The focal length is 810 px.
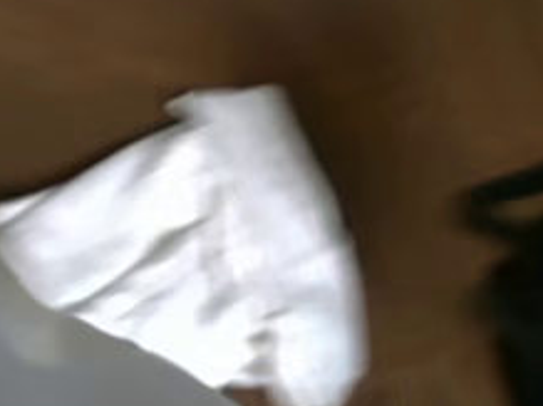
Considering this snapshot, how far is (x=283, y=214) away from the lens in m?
0.447

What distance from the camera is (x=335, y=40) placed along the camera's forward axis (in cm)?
58.3

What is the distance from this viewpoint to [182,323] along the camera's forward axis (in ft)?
1.252

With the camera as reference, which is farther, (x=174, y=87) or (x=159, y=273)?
(x=174, y=87)

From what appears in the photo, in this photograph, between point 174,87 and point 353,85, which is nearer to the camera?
point 174,87

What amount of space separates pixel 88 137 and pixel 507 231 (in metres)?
0.203

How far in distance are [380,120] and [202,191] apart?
8.94 inches

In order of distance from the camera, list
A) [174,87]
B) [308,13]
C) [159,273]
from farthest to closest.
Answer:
[308,13] → [174,87] → [159,273]

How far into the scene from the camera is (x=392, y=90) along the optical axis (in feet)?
2.052

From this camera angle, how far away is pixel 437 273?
0.607 m

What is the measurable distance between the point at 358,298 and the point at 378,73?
184mm

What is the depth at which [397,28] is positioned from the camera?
65.6 cm

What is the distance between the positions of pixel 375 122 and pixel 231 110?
0.548ft

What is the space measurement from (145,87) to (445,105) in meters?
0.328

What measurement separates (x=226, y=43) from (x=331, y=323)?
179mm

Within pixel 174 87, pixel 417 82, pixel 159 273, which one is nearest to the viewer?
pixel 159 273

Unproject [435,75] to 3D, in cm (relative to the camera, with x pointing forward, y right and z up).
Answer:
(68.5, 13.5, 10.5)

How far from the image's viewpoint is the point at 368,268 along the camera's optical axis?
542 millimetres

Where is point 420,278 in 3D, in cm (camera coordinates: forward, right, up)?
(58.8, 10.7, -5.5)

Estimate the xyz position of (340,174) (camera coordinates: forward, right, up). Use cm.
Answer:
(54.7, 4.6, 1.8)

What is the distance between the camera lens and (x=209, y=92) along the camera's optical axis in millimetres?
469

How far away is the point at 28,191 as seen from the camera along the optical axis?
1.178 feet
